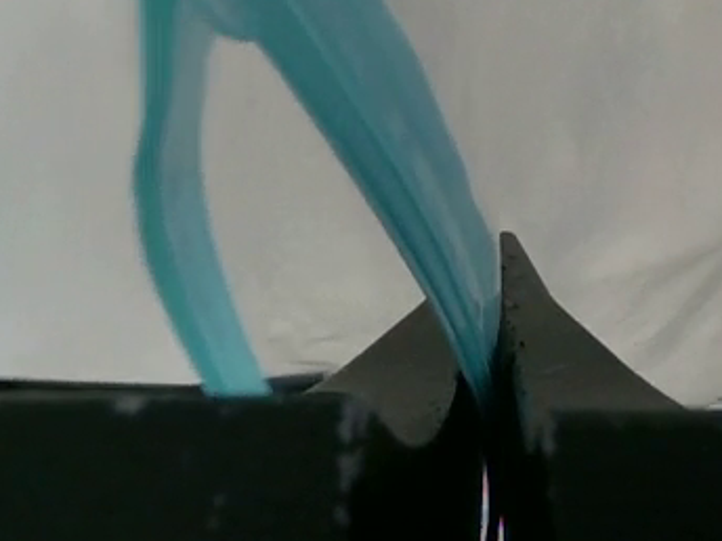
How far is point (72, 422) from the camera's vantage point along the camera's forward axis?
0.122 feet

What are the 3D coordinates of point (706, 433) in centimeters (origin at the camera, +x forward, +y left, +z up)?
(3.3, -1.4, -0.7)

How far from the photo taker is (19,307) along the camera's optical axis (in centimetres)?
53.8

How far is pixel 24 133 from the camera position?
1.621 feet

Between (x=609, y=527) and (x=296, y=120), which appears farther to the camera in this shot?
(x=296, y=120)

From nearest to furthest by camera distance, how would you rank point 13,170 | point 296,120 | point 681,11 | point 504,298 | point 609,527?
point 609,527 → point 504,298 → point 681,11 → point 296,120 → point 13,170

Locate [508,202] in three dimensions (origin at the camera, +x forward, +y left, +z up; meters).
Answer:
(0.371, -0.067, 0.033)

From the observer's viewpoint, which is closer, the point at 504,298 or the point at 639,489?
the point at 639,489

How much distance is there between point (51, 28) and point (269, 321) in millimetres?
202

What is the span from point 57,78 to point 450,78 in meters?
0.233

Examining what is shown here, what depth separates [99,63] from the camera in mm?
459

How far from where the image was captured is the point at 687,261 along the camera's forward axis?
1.173 ft

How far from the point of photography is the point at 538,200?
36.8 centimetres

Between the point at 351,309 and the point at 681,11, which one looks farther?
the point at 351,309

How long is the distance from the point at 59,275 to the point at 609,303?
32.8 centimetres

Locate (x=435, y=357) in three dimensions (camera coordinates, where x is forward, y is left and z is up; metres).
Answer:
(0.102, -0.009, -0.010)

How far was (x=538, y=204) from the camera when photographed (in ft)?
1.206

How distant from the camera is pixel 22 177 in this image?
1.655ft

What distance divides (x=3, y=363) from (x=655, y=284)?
1.349 ft

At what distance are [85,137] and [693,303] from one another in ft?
1.119

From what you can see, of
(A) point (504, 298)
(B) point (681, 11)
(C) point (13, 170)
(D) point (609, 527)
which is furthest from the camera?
(C) point (13, 170)

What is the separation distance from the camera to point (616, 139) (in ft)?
1.157

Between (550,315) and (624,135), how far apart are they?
259 millimetres
